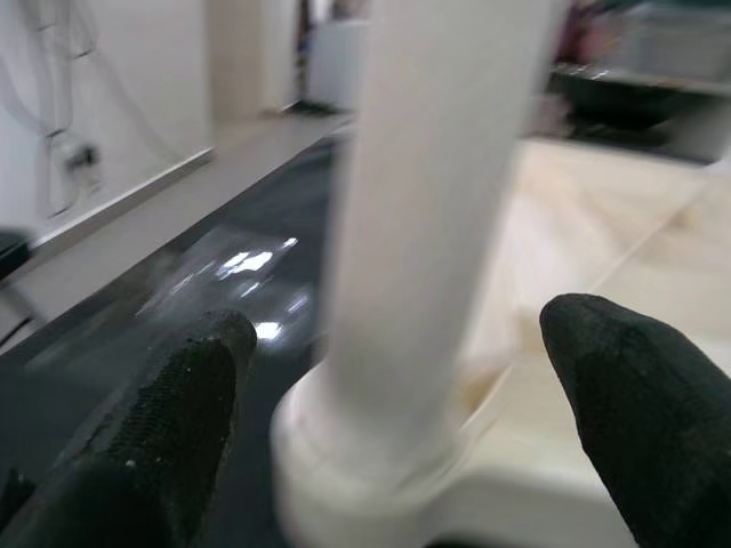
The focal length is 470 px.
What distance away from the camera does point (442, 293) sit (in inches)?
4.91

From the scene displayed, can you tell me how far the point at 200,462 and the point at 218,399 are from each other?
0.012m

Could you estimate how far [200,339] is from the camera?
8.1cm

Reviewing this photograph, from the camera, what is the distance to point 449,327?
0.131 metres

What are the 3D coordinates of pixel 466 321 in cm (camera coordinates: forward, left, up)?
(13.6, -2.9, -1.4)

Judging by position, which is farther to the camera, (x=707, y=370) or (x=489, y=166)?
(x=489, y=166)

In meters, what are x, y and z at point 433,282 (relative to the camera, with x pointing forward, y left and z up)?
(0.122, -0.017, -0.002)

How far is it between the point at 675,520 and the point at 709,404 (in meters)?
0.016

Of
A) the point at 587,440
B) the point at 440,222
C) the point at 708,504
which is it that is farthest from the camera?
the point at 440,222

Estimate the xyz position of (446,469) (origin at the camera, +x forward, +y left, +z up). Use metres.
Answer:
(0.155, -0.026, -0.066)

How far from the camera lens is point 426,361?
0.443 feet

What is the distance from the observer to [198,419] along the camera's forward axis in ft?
0.235

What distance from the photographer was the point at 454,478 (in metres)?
0.156

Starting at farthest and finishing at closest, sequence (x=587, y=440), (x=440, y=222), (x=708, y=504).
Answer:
(x=440, y=222)
(x=587, y=440)
(x=708, y=504)

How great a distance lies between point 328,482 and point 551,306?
4.05 inches

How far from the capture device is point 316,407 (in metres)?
0.161

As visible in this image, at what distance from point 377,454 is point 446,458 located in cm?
2.3

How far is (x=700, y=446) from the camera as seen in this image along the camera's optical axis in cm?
6.0

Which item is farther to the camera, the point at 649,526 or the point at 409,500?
the point at 409,500

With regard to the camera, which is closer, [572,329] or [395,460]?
[572,329]

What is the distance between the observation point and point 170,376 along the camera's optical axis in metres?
0.070

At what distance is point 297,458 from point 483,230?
0.350ft
